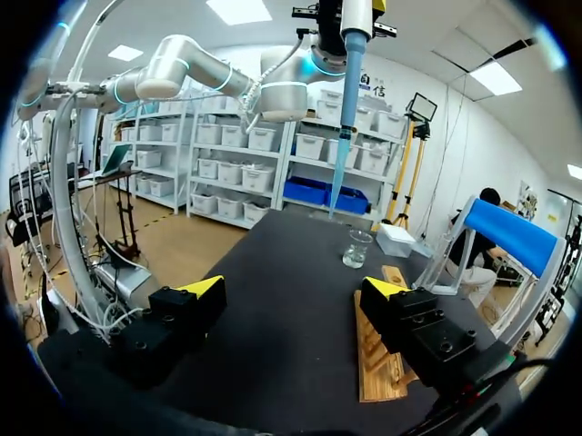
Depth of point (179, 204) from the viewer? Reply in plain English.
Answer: In camera coordinates, point (179, 204) has a depth of 2308 millimeters.
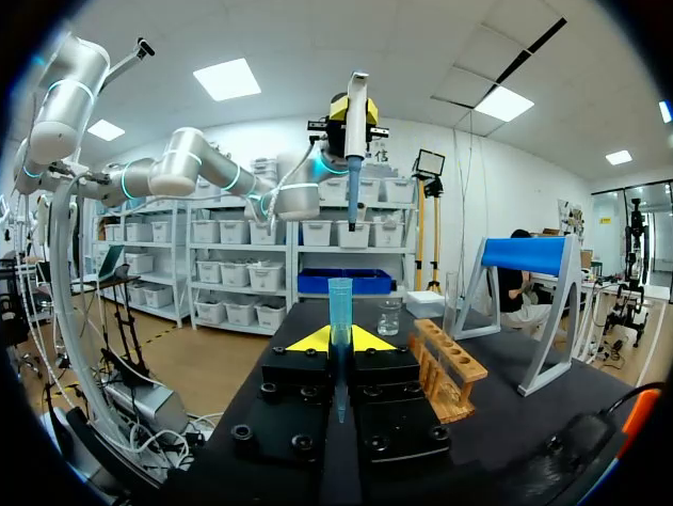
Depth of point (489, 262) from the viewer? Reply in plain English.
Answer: In camera coordinates, point (489, 262) has a depth of 455 millimeters.
